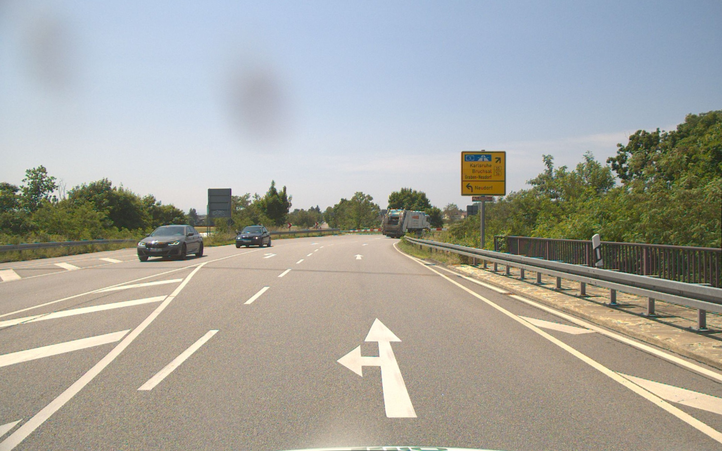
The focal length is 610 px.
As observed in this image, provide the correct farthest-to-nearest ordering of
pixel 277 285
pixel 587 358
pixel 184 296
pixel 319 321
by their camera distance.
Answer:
pixel 277 285
pixel 184 296
pixel 319 321
pixel 587 358

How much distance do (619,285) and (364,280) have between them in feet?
24.3

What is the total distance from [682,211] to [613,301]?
8266mm

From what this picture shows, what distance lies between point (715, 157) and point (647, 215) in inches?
836

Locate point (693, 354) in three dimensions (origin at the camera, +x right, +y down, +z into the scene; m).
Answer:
(3.85, 1.49, 7.16)

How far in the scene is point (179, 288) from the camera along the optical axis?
45.5 feet

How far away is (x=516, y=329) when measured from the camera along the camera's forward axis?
8.91 metres

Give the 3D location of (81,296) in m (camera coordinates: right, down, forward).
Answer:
(-5.83, 1.45, 12.37)

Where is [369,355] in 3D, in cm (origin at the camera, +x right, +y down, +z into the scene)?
(3, 147, 697)

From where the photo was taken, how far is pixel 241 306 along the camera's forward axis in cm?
1088

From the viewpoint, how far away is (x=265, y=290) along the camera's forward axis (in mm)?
13633

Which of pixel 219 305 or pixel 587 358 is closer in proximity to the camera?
pixel 587 358

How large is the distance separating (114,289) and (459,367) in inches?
388

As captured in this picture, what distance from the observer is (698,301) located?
790 centimetres

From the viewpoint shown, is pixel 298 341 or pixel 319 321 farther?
pixel 319 321

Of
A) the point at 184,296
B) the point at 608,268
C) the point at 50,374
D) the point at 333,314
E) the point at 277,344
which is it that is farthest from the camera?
the point at 184,296

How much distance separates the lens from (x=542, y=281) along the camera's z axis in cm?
1517

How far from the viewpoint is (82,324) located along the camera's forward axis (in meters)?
8.95

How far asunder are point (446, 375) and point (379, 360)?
36.3 inches

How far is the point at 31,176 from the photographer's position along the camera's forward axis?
153ft

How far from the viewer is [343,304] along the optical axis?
11.3m

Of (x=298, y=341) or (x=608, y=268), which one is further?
(x=608, y=268)

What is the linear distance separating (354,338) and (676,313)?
531cm
